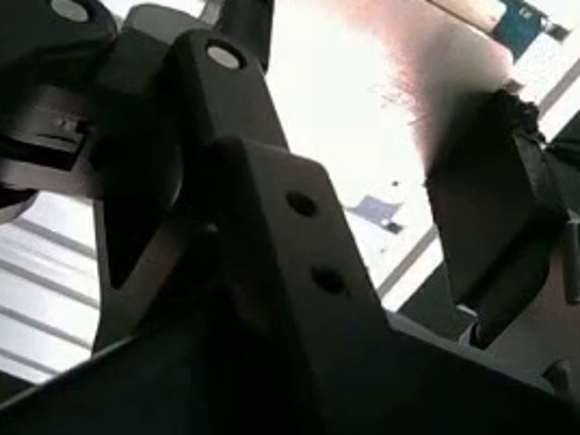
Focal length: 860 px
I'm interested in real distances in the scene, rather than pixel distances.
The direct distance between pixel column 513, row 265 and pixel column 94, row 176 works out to 63 millimeters.
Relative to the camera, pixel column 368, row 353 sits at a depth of 74 millimeters.
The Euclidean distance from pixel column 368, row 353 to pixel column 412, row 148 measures 83 millimeters.
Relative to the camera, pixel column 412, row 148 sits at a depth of 153 millimeters.
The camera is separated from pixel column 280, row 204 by 84 millimeters.
